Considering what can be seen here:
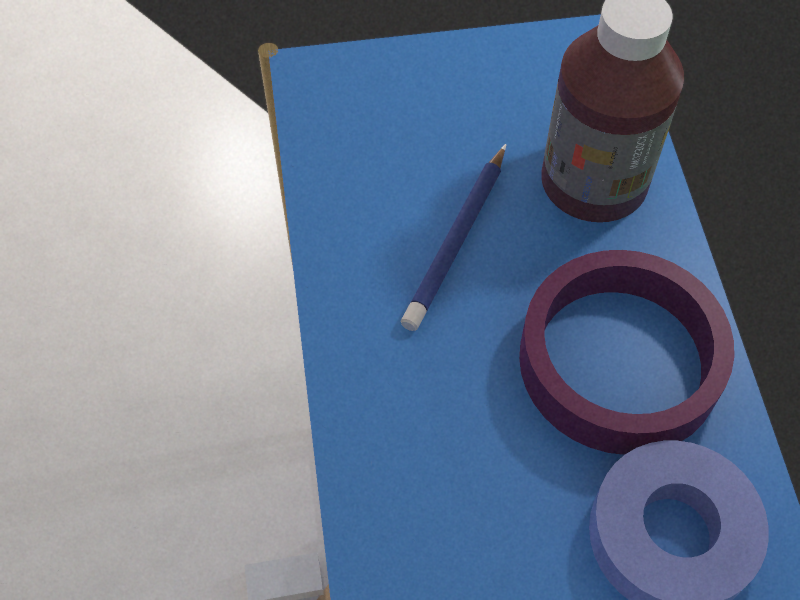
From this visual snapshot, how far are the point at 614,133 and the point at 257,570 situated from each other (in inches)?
24.52

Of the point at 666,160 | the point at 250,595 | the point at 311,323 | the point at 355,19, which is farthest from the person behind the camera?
the point at 355,19

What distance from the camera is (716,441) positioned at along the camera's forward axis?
1.593 feet

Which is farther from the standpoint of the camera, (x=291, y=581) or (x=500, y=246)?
(x=291, y=581)

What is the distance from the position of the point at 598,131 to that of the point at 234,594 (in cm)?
64.5

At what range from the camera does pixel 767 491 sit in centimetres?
47.4

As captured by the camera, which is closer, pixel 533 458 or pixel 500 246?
pixel 533 458

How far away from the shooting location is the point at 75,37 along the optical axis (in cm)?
133.0

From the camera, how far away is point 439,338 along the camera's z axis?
1.682 feet

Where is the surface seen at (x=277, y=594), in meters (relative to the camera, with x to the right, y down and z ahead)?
(-0.109, 0.262, 0.961)

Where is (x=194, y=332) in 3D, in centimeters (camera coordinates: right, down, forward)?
(-21.3, 3.4, 111.8)

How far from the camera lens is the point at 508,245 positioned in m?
0.540

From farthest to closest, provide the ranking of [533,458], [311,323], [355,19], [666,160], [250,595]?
1. [355,19]
2. [250,595]
3. [666,160]
4. [311,323]
5. [533,458]

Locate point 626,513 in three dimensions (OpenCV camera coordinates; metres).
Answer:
(0.094, 0.089, 0.449)

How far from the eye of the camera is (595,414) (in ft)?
1.529

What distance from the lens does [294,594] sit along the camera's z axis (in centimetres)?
96.2

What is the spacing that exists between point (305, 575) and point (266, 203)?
1.408ft

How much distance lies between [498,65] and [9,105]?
85.4 centimetres

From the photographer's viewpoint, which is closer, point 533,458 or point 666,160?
point 533,458

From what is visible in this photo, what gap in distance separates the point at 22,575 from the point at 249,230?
42.3 centimetres

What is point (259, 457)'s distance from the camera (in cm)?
104.7

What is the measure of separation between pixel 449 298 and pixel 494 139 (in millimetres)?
102

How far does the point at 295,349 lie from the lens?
1108 mm
